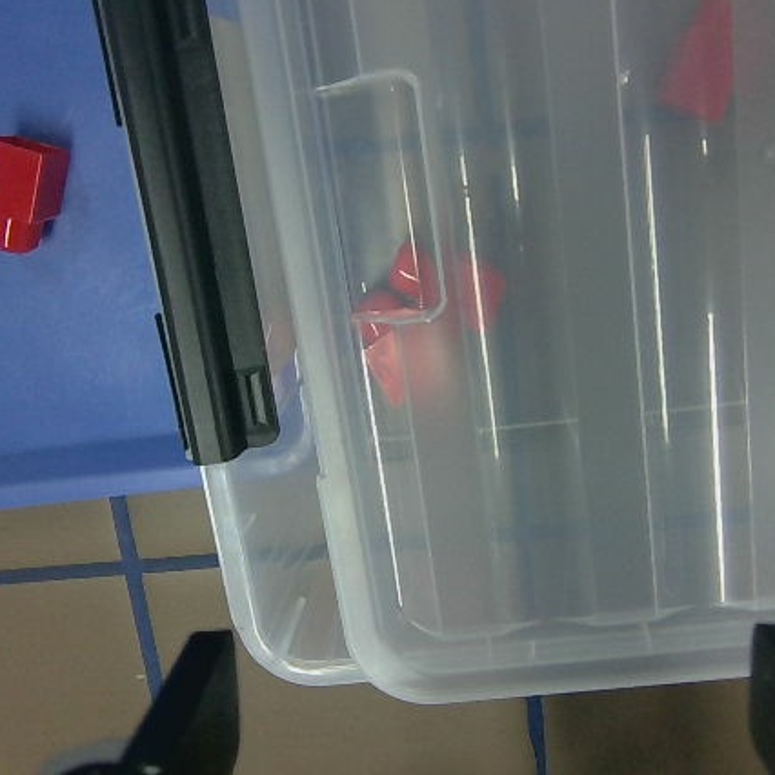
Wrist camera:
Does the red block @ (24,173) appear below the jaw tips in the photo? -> No.
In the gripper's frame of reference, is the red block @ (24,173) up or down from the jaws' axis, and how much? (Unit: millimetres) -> 111 mm up.
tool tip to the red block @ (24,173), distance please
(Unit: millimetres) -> Approx. 365 mm.
